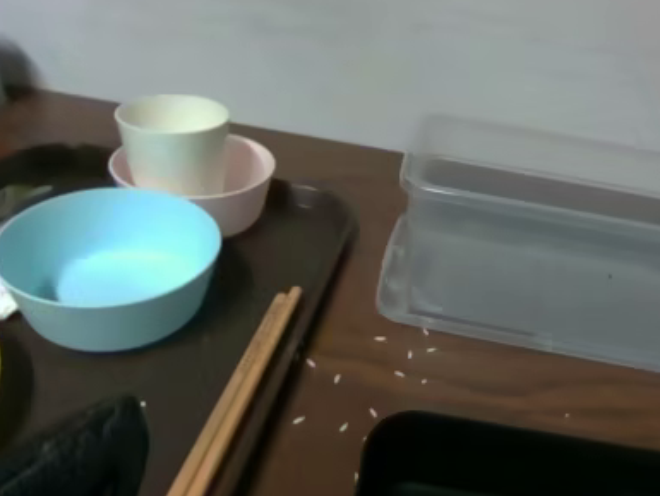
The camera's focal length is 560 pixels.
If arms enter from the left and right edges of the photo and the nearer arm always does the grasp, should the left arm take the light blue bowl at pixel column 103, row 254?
Yes
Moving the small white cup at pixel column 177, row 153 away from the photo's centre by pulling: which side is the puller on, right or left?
Left
